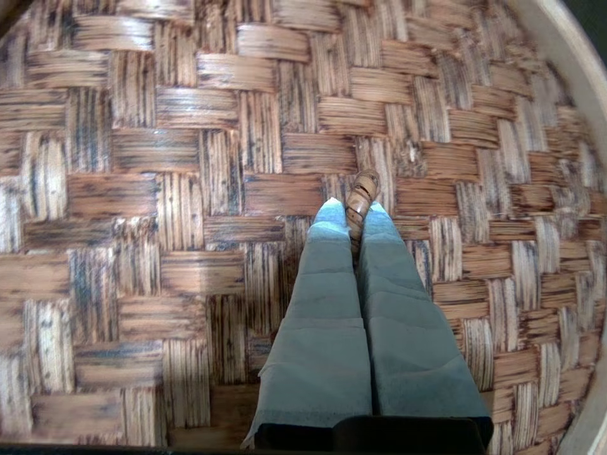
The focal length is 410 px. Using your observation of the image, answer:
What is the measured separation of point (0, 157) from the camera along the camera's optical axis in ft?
0.43

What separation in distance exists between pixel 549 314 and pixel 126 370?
0.17 meters

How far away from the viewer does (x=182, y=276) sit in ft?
0.46

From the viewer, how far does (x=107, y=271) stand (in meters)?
0.13

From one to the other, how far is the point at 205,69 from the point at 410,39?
8.3cm

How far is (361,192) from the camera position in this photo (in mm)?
152

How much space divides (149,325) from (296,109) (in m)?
0.09

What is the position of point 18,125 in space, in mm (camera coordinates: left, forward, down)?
(91, 133, -33)

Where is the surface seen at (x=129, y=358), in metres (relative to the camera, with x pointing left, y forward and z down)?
(0.056, 0.135, 0.043)

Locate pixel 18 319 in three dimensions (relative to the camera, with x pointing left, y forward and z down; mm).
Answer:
(89, 129, 29)

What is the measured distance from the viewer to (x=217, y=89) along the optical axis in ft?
0.48

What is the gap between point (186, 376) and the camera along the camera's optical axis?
5.43 inches

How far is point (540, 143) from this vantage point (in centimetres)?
17.6

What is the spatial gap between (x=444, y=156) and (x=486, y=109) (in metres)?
0.03

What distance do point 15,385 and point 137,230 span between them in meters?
0.06

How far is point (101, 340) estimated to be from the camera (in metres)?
0.13

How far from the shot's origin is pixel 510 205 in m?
0.17
